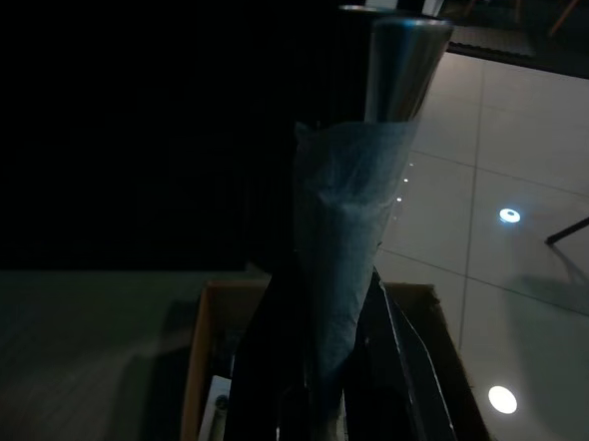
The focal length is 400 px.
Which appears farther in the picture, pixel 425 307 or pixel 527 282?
pixel 527 282

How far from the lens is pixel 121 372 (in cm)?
78.8

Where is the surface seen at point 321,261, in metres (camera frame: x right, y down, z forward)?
(0.004, 0.007, 0.063)

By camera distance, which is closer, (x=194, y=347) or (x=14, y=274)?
(x=194, y=347)

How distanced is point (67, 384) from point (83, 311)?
155 millimetres

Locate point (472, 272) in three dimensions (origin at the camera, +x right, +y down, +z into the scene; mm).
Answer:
(459, 136, 1033)

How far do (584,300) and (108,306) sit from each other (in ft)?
3.729

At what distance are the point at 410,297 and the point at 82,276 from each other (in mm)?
728

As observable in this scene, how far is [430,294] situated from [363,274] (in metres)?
0.743

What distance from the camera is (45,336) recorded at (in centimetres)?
82.6

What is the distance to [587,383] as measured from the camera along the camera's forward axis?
2.764 feet

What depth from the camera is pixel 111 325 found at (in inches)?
33.46

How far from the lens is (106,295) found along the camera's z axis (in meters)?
0.895

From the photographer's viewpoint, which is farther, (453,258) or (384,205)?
(453,258)

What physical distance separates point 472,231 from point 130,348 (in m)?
0.937

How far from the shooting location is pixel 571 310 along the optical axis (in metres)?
0.965

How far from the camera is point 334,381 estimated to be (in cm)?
7.2

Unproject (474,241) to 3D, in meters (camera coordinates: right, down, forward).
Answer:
(0.501, 0.060, 1.116)

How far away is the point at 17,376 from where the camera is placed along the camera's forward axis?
0.776m

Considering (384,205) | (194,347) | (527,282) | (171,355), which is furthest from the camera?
(527,282)

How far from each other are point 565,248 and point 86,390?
123.8cm

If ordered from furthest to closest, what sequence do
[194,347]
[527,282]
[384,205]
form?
[527,282] > [194,347] > [384,205]

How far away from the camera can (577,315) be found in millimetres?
956
